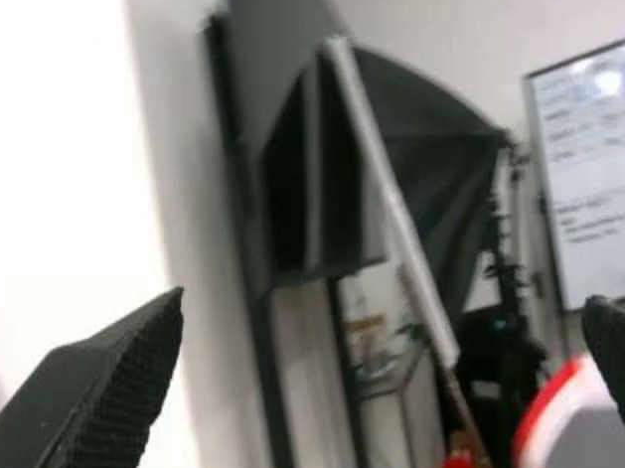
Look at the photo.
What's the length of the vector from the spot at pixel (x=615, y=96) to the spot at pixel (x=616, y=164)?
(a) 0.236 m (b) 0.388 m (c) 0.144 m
a
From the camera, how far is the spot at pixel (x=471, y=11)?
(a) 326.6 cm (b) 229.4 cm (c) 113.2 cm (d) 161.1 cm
b
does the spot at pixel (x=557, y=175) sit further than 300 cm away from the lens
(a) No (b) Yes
a
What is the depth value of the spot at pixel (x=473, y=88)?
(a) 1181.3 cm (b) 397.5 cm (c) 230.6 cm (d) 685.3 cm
c
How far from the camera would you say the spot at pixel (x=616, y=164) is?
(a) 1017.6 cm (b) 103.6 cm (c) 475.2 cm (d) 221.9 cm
d
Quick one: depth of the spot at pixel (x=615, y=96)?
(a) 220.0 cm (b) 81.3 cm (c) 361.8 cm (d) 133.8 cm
a
